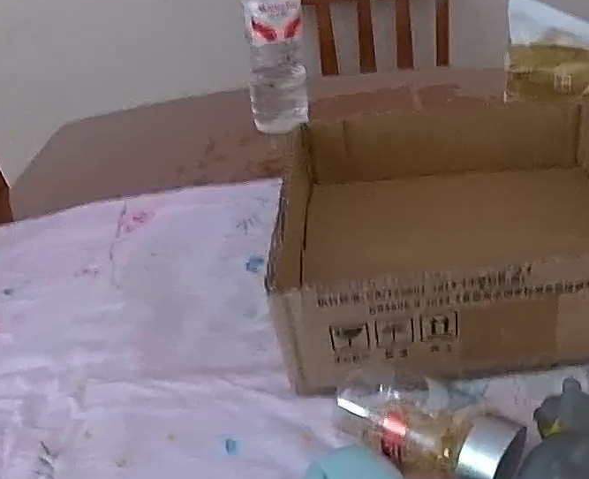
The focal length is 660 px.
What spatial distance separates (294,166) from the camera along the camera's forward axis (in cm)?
48.4

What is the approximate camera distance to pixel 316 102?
2.564ft

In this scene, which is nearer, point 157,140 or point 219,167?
point 219,167

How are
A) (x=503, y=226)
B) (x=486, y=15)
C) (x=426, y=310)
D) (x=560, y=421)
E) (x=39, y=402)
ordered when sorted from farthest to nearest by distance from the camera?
(x=486, y=15), (x=503, y=226), (x=39, y=402), (x=426, y=310), (x=560, y=421)

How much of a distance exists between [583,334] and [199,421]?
0.227 metres

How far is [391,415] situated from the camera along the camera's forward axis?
304mm

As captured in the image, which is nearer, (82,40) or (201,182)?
(201,182)

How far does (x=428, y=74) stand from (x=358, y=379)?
1.903ft

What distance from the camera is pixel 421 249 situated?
1.518ft

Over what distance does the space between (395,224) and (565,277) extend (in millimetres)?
187

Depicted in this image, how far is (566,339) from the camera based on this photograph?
34.4 centimetres

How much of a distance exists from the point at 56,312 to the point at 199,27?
1.097 metres

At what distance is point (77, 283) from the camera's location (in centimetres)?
51.5

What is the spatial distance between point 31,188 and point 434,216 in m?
0.467

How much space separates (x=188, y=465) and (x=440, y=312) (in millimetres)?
160

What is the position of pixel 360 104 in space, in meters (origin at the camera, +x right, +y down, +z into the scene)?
(0.073, -0.158, 0.754)

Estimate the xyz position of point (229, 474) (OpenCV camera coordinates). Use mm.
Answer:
(-37, 123, 334)

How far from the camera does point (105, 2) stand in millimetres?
1402

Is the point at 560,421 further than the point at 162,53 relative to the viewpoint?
No

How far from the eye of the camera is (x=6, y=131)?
5.106 feet

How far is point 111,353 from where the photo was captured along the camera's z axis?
431 mm

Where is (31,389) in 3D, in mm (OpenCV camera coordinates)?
(-181, 93, 414)

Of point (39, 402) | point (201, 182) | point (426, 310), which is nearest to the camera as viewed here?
point (426, 310)
